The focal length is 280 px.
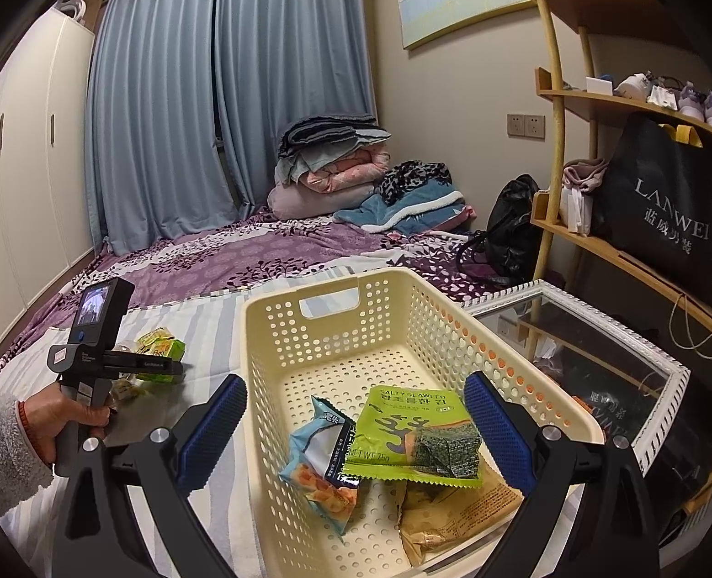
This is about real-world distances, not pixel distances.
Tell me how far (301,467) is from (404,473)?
0.069 meters

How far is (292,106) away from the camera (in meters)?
1.461

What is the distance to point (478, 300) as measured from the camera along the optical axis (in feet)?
1.582

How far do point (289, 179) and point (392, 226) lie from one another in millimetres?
604

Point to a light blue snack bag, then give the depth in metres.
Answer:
[324,457], 0.182 metres

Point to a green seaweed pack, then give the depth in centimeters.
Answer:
[412,429], 16.8 centimeters

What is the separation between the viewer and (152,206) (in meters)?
1.235

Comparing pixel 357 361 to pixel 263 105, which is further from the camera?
pixel 263 105

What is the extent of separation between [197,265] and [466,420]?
1071 mm

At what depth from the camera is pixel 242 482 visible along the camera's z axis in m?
0.190

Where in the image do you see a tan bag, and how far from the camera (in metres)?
[451,506], 0.136 metres

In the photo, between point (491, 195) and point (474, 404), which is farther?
point (491, 195)

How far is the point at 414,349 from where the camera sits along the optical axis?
1.087 feet

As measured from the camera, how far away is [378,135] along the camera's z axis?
1244 millimetres

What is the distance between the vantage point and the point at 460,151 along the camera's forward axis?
3.580 feet

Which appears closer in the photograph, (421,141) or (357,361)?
(357,361)

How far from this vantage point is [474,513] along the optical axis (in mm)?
131

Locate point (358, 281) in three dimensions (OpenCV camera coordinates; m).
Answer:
(0.002, -0.009, 0.318)

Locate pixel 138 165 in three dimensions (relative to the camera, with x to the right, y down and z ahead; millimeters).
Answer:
(-1219, -709, 1115)

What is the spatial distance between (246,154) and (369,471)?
165.9 centimetres
